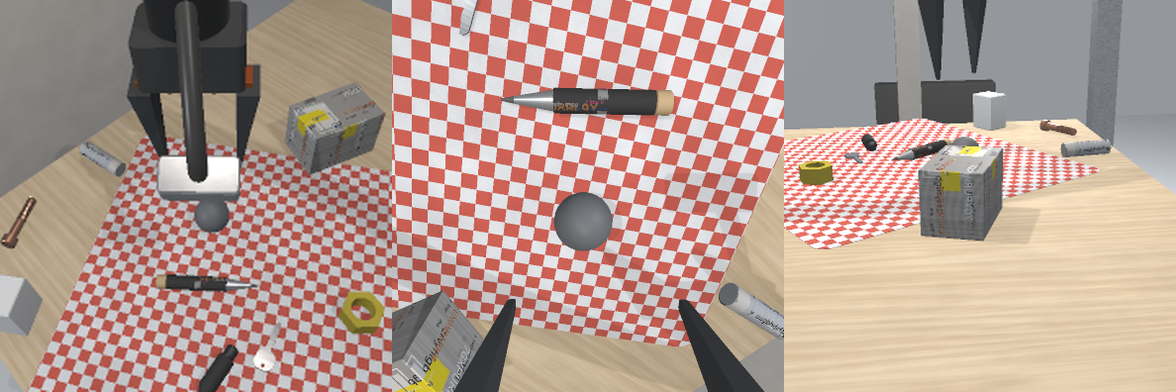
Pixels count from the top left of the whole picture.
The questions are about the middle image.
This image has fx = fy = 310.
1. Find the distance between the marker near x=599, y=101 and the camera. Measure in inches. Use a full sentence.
In this image, the depth of the marker near x=599, y=101 is roughly 7.8 inches.
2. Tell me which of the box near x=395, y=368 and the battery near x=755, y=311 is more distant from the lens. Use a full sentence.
Comparing the box near x=395, y=368 with the battery near x=755, y=311, the object at greater depth is the battery.
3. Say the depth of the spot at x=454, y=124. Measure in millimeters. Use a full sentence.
The spot at x=454, y=124 appears at a camera distance of 216 millimeters.
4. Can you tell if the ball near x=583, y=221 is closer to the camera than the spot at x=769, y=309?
Yes
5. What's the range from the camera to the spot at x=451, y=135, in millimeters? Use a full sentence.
The spot at x=451, y=135 has a depth from the camera of 219 millimeters.
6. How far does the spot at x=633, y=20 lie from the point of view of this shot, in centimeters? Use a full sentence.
The camera sees the spot at x=633, y=20 at a depth of 19.4 centimeters.
